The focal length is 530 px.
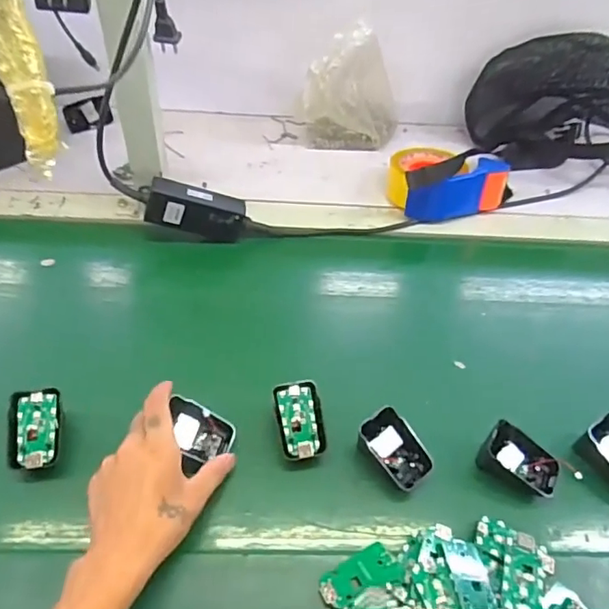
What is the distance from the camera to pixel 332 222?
710 mm

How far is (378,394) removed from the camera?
0.64m

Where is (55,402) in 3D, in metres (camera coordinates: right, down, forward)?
(-0.227, 0.089, 0.486)

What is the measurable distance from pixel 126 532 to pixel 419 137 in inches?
29.70

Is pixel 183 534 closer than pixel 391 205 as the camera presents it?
Yes

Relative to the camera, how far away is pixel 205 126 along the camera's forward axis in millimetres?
861

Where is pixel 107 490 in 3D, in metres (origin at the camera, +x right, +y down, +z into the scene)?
(-0.151, 0.142, 0.408)

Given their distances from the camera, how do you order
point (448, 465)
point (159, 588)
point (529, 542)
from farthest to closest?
point (448, 465) > point (529, 542) > point (159, 588)

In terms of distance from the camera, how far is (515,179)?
32.48 inches

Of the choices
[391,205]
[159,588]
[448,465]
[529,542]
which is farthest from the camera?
[391,205]

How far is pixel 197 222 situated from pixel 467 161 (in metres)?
0.38

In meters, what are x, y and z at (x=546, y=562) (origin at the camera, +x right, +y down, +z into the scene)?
(0.198, 0.212, 0.437)

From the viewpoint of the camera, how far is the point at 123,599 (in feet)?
1.19

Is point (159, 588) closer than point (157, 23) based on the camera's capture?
Yes

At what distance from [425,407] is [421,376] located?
5.8 centimetres

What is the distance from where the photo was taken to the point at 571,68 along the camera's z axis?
0.79 metres

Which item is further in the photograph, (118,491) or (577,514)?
(577,514)

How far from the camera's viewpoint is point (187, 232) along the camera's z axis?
2.162 feet

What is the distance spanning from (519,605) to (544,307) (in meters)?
0.36

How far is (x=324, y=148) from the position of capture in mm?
845

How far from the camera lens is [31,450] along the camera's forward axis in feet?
1.53

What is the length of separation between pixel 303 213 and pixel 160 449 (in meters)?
0.39

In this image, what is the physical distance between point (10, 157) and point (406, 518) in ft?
2.33
